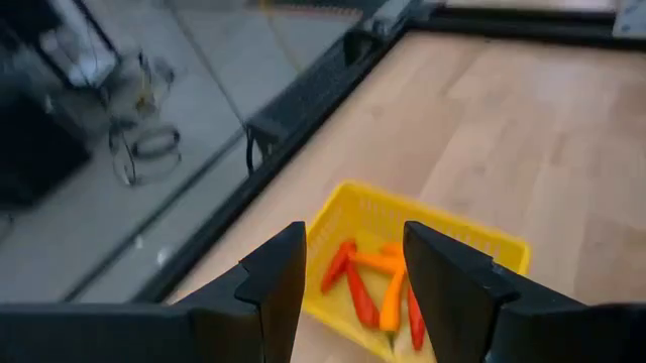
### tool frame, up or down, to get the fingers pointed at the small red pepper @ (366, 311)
Down.

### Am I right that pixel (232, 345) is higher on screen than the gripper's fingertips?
No.

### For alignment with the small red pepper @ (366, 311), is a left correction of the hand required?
No.

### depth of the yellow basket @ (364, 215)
Around 0.295 meters.

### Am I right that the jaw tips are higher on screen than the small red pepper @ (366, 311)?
Yes.

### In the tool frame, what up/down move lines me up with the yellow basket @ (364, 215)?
Down: 0.071 meters.

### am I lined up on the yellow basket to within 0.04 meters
No.

